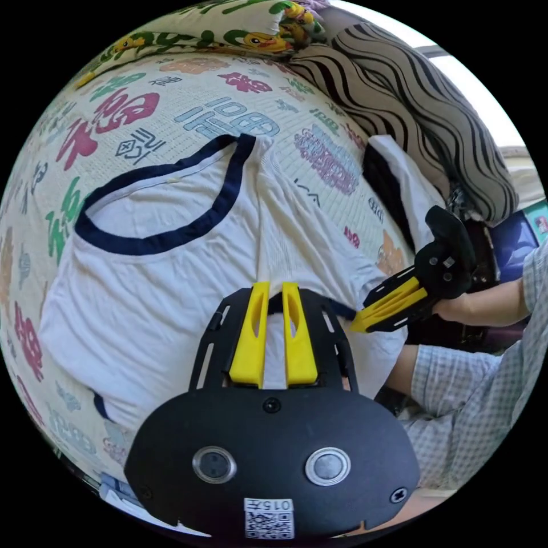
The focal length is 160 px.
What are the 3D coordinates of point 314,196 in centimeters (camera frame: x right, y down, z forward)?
(5.2, -11.5, 19.9)

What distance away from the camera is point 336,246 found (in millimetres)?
205

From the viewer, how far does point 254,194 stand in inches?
6.25

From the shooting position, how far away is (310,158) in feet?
0.681

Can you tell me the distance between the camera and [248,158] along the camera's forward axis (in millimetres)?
154

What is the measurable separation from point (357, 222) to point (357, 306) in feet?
0.465

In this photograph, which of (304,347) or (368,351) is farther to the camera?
(368,351)

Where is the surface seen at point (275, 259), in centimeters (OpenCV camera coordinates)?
(-0.1, -2.1, 16.5)

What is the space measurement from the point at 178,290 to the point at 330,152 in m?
0.330

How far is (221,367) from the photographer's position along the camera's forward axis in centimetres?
6.2

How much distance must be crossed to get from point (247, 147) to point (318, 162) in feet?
0.415

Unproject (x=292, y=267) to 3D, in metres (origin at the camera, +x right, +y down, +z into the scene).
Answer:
(0.017, -0.013, 0.174)

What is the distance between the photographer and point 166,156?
115 millimetres

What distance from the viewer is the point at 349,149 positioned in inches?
11.03

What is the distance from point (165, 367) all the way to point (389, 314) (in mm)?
229

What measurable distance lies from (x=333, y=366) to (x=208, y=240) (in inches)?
5.32

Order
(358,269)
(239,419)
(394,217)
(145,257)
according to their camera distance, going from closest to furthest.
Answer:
(239,419) → (145,257) → (358,269) → (394,217)

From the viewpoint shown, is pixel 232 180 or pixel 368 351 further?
pixel 368 351

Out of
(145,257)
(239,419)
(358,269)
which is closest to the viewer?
(239,419)

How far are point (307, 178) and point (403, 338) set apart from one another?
0.412m

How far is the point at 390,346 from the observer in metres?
0.272

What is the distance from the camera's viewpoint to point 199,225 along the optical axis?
0.131 m
